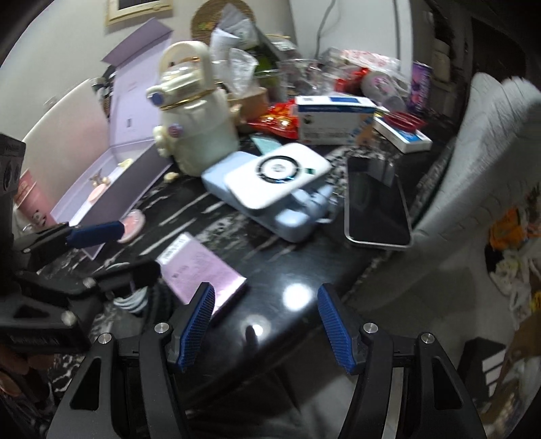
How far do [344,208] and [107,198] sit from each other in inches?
12.65

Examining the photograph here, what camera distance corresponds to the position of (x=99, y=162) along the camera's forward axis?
0.362 metres

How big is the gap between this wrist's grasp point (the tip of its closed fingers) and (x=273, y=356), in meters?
0.063

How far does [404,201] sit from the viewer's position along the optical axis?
0.644 ft

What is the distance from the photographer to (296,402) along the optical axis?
29.3cm

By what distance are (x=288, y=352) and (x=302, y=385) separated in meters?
0.268

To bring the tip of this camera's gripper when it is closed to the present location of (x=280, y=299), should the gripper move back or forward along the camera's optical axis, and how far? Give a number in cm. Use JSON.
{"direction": "forward", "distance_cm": 3.7}

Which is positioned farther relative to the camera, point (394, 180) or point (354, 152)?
point (354, 152)

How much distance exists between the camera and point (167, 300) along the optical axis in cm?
17.9

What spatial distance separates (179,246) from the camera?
19.7 cm

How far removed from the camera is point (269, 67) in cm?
38.7

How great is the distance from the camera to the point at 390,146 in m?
0.282

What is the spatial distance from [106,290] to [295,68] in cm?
55.1

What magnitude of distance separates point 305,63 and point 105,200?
520 mm

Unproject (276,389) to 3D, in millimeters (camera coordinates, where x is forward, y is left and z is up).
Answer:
(286, -18, -278)

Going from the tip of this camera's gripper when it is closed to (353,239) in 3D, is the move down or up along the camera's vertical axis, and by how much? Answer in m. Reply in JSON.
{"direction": "up", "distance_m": 0.028}

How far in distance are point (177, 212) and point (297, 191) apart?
164 millimetres

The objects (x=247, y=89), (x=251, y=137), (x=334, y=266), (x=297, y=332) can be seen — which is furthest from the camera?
(x=251, y=137)

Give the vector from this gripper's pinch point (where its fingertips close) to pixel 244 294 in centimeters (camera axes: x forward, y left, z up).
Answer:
(4.5, 2.0, -1.9)

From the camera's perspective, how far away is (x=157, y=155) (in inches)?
12.21

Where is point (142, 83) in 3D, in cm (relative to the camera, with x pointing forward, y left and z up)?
(27.8, 24.3, 28.8)

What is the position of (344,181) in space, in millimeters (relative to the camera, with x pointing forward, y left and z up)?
(242, -97, 61)

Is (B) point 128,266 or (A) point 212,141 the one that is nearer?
(B) point 128,266

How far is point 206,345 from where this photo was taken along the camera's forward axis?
0.148 meters

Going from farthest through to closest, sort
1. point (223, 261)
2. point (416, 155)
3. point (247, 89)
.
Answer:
1. point (247, 89)
2. point (416, 155)
3. point (223, 261)

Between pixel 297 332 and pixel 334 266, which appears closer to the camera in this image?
pixel 297 332

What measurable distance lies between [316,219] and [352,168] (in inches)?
4.42
